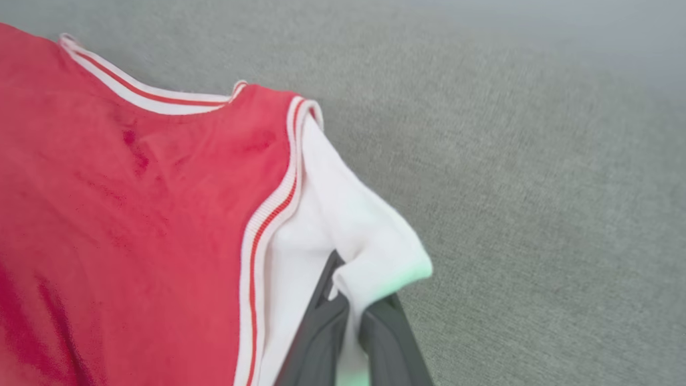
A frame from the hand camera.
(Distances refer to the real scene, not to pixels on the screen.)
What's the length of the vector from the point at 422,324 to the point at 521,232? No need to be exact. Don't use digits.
Eight centimetres

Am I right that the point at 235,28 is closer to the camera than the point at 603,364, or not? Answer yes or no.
No

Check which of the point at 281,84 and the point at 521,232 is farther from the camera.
The point at 281,84

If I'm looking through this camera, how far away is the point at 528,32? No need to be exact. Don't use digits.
Twenty-three centimetres

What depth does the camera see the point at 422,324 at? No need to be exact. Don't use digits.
Eighteen centimetres

